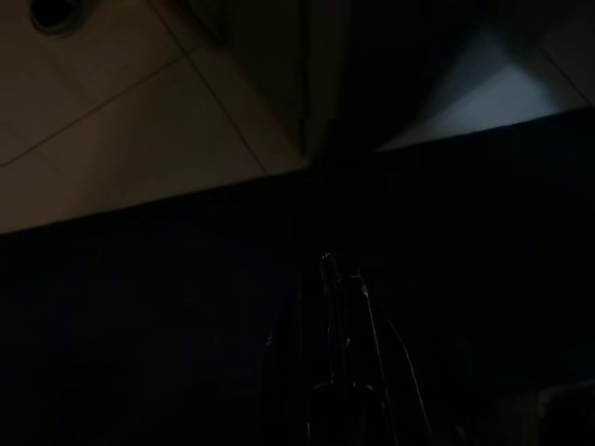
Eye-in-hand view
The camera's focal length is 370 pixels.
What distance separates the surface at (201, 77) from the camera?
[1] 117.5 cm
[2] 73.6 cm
[2]
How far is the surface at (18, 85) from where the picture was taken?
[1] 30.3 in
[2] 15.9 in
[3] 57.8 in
[1]
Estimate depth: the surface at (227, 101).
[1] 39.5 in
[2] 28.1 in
[2]
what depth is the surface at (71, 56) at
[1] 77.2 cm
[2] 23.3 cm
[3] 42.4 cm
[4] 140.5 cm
[1]
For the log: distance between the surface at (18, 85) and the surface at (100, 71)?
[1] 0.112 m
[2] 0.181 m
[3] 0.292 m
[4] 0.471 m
[2]
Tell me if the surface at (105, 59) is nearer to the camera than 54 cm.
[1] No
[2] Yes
[1]
